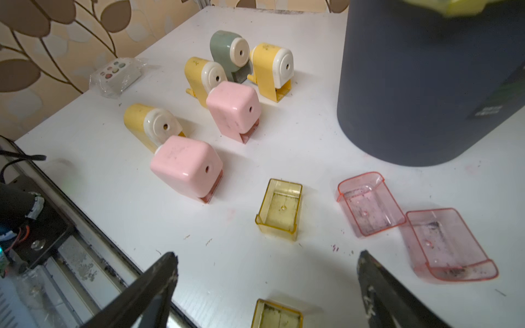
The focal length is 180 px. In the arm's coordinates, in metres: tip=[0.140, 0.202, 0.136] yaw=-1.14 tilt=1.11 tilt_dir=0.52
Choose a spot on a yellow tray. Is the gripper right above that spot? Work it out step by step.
Yellow tray: at (276, 315)
Where the gripper would land: (288, 287)
Gap right in the picture ≈ -0.013 m
Gap up in the picture ≈ -0.023 m
Picture right, in the arm's axes = (cos(yaw), sin(yaw)) = (cos(-1.14), sin(-1.14)) = (0.418, -0.909)
Picture up, in the arm's axes = (-sin(yaw), cos(yaw)) = (0.909, 0.418)
Move = gap right × picture right + gap up × picture up = -0.013 × (0.418, -0.909) + (-0.023) × (0.909, 0.418) = (-0.026, 0.002) m
Target = tip + move = (0.140, 0.202) + (-0.026, 0.002) = (0.114, 0.204) m
Distance to move = √((-0.026)² + 0.002²) = 0.026 m
Lined up (within 0.02 m)? 0.026 ≥ 0.02, so no
